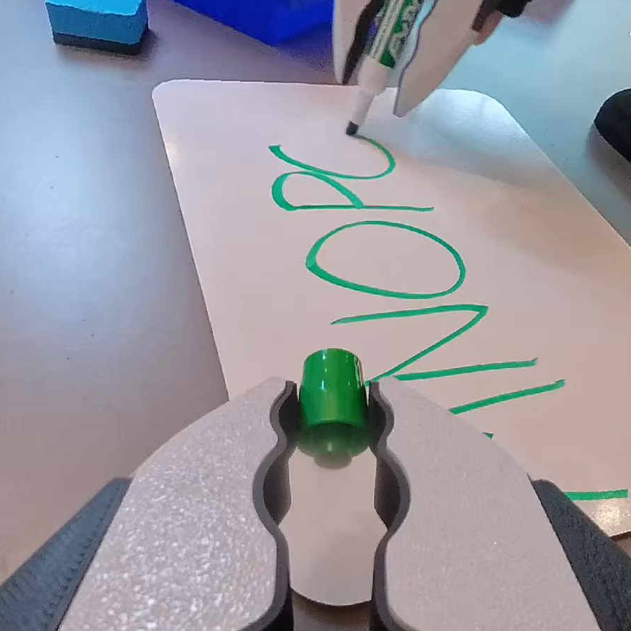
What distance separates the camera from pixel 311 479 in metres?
0.18

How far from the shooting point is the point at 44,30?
1.292 ft

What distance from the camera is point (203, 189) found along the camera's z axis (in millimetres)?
294

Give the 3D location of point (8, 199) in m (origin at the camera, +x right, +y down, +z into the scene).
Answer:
(-0.133, -0.047, 0.267)

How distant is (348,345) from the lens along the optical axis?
0.23m

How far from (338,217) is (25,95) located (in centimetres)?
18.3

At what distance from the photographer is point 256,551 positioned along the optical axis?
7.6 cm

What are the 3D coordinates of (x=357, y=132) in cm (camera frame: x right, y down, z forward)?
(2.6, -10.2, 36.0)

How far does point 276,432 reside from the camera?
0.347 feet

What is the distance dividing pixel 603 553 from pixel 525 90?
1.438ft

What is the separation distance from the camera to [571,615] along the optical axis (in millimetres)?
65

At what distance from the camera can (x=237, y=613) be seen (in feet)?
0.22

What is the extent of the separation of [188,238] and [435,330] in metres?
0.12

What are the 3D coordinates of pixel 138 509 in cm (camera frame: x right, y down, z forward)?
(-2.7, 3.1, 8.5)

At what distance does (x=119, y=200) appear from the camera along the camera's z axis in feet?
0.91
